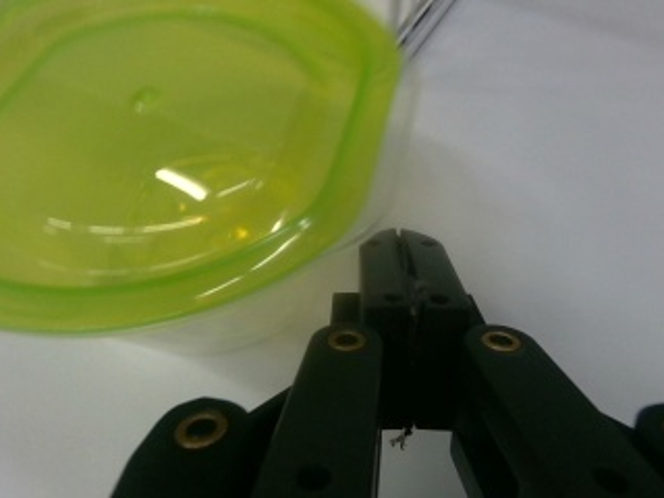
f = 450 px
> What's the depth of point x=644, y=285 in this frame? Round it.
approx. 5 inches
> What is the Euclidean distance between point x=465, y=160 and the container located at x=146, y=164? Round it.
approx. 4 inches
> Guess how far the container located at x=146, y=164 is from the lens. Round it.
approx. 6 inches
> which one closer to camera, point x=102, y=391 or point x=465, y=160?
point x=102, y=391
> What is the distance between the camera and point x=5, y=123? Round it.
approx. 7 inches
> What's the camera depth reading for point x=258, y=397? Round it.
approx. 4 inches
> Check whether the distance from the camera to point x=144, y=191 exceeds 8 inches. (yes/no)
no
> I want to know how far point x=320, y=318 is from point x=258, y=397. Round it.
approx. 1 inch
